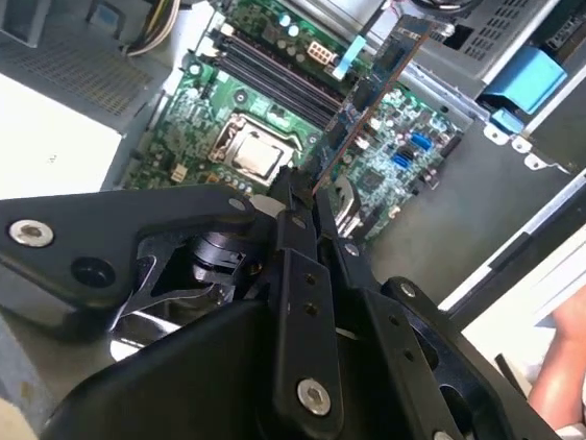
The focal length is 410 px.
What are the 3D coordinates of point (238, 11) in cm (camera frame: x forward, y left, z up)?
(31.7, 4.3, 16.3)

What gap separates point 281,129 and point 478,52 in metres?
0.176

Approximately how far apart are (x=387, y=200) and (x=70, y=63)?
29.9cm

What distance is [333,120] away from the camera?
158 mm

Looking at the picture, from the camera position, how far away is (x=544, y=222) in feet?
0.840

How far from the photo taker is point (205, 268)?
0.107m

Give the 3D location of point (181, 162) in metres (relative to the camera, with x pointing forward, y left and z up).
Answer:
(0.383, 0.104, 0.054)

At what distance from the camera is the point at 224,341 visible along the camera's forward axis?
7.4cm

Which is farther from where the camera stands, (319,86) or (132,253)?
(319,86)

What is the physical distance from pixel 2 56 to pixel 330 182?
0.259m

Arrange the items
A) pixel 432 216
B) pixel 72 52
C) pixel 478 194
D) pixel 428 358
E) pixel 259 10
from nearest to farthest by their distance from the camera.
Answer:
pixel 428 358, pixel 72 52, pixel 259 10, pixel 478 194, pixel 432 216

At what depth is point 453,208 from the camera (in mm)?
360

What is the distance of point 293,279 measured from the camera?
89 mm

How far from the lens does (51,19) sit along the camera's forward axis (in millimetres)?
297

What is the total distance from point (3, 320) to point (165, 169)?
33.8cm

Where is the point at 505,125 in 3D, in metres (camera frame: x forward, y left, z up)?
(0.233, -0.120, 0.053)

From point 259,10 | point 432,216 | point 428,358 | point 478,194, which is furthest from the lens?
point 432,216

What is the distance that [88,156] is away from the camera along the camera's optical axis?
8.80 inches

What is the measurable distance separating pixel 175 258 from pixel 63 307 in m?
0.042

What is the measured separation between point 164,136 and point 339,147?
261 millimetres

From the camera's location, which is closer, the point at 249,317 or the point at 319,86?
the point at 249,317

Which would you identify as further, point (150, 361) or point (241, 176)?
point (241, 176)

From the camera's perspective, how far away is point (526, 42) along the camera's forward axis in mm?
221
